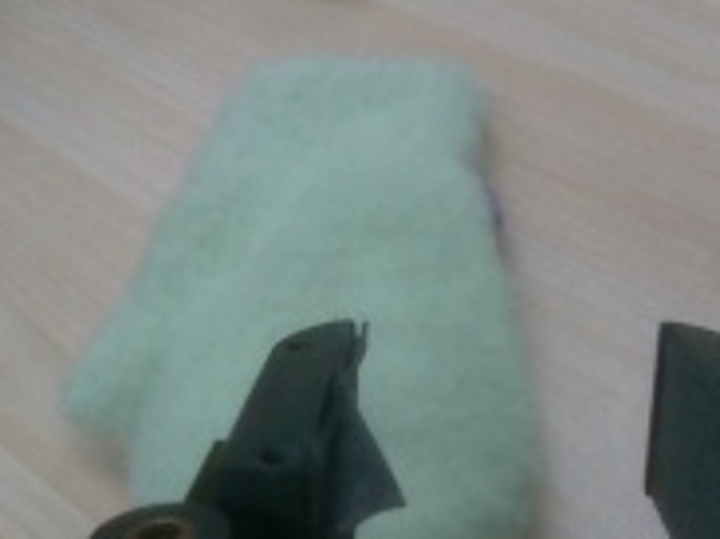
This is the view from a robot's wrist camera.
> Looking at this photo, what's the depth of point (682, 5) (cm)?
19.9 cm
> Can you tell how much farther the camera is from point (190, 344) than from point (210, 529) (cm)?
9.8 cm
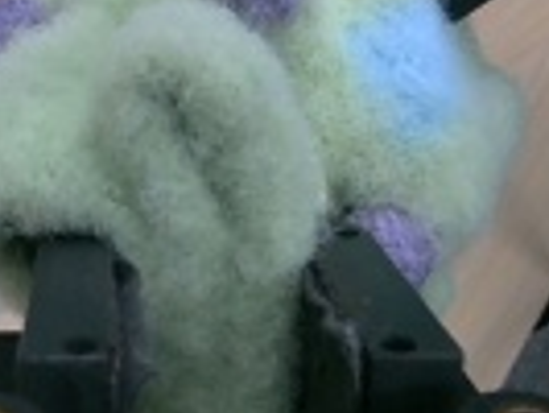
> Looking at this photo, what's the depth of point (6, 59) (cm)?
10.0 cm
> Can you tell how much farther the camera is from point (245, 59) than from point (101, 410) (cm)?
2.1 cm
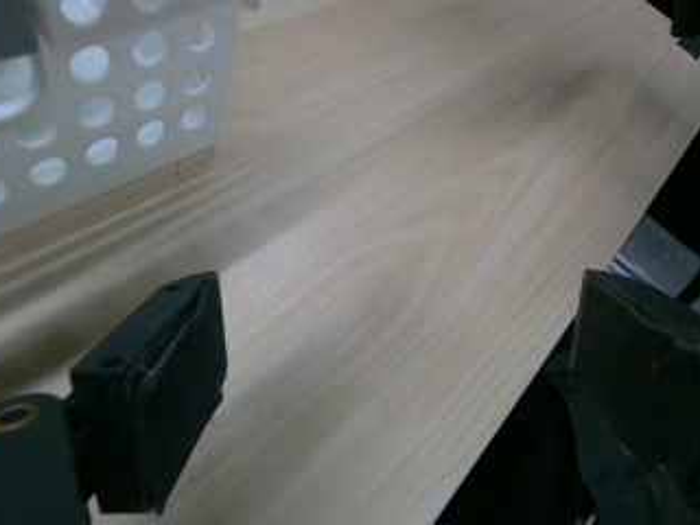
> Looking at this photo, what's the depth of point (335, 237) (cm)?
17.3 cm
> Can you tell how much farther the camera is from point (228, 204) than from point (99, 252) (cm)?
2.3 cm
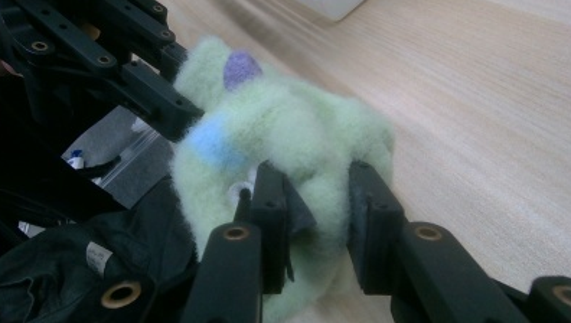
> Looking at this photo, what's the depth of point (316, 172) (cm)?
8.2 cm
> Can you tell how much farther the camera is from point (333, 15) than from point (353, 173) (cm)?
11.8 cm
